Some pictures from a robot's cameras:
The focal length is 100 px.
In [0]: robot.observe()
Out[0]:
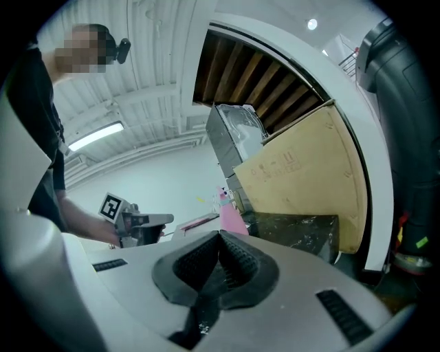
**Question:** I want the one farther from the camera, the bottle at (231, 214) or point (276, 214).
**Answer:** point (276, 214)

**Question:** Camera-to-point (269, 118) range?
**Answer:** about 1.94 metres

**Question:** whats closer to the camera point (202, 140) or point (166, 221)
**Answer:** point (166, 221)

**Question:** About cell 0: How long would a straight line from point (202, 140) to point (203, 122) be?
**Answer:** about 0.55 metres

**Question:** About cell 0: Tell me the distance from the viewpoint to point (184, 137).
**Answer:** about 2.46 metres

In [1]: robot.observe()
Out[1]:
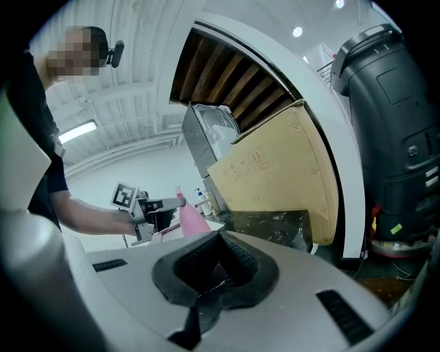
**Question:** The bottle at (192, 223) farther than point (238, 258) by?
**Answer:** about 0.20 metres

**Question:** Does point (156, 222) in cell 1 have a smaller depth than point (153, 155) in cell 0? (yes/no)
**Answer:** yes

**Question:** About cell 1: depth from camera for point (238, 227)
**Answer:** about 0.35 metres

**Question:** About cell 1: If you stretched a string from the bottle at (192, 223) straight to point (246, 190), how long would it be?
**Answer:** about 0.25 metres

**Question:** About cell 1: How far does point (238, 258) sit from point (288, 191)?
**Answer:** about 0.29 metres

